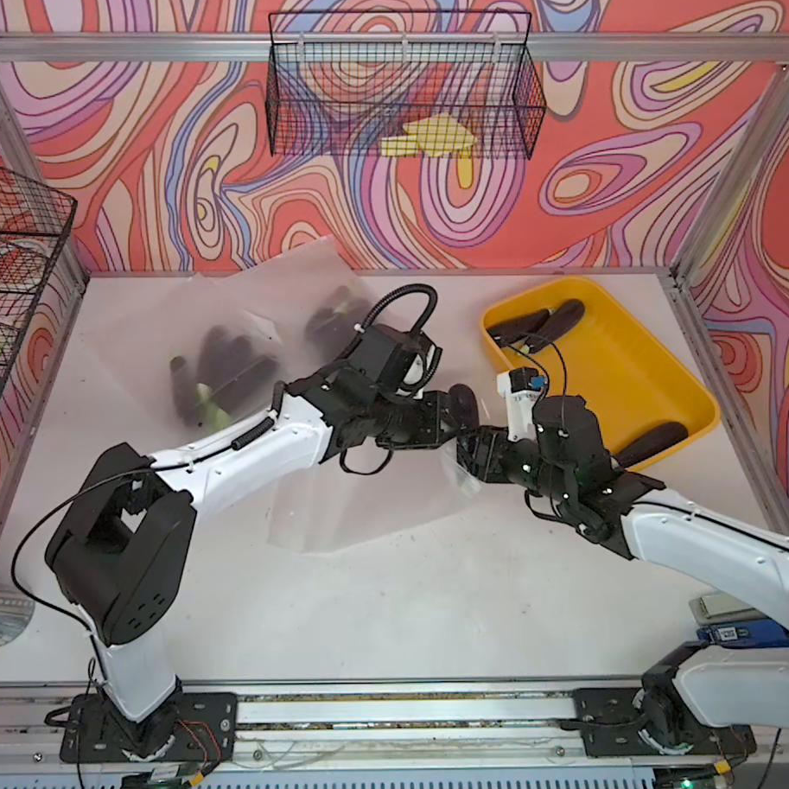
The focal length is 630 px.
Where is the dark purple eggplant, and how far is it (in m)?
(183, 396), 1.019 m
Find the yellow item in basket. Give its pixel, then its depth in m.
(433, 136), 0.927 m
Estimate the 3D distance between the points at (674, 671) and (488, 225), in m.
0.773
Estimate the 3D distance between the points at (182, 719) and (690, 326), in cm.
104.8
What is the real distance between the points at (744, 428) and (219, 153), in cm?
99.8
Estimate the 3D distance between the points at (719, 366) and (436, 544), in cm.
64.1
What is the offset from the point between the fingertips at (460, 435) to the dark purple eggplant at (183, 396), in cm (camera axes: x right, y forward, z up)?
-41.4, 18.1, 3.4
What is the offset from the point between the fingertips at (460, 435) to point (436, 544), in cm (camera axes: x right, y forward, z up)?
-2.3, 5.6, -16.3
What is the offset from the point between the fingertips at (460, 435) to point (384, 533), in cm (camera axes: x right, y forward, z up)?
-9.8, 6.2, -15.0
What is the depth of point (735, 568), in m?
0.514
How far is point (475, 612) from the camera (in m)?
0.839
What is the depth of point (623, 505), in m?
0.626
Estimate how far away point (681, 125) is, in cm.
103.5
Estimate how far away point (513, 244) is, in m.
1.211
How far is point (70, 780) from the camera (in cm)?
71.6
